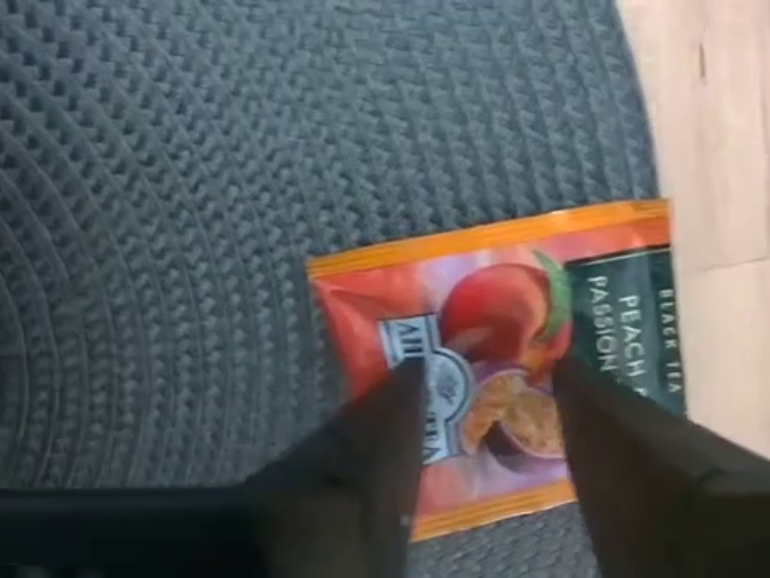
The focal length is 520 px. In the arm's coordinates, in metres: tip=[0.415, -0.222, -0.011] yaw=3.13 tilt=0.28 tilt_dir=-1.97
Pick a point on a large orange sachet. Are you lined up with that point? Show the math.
Large orange sachet: at (491, 297)
Going straight down, the gripper lands at: (497, 381)
Offset right in the image ≈ -0.004 m
Offset up in the image ≈ 0.019 m
Image right, in the arm's axes = (cos(yaw), sin(yaw)) = (cos(3.13), sin(3.13)) = (-1.000, 0.012)
Image up, in the arm's axes = (-sin(yaw), cos(yaw)) = (-0.012, -1.000)
Move = offset right × image right + offset up × image up = -0.004 × (-1.000, 0.012) + 0.019 × (-0.012, -1.000) = (0.004, -0.019) m
Goal = tip + move = (0.415, -0.222) + (0.004, -0.019) = (0.419, -0.241) m
Length of the move = √(0.004² + (-0.019)²) = 0.019 m
Lined up (within 0.02 m)? 0.019 < 0.02, so yes
